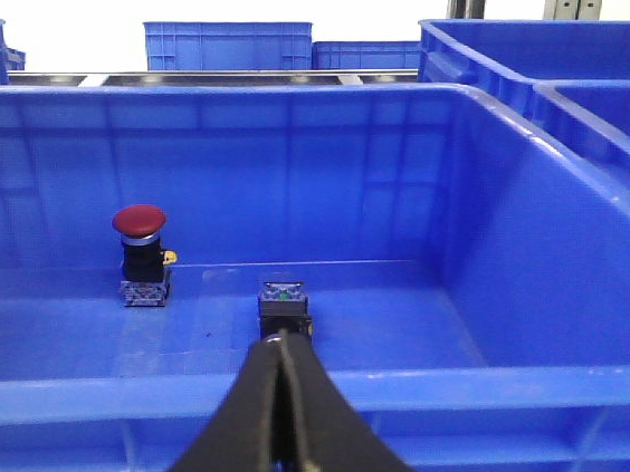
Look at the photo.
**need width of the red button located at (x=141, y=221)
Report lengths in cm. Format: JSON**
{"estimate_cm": 3.8}

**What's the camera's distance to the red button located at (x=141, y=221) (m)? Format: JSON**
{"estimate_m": 0.396}

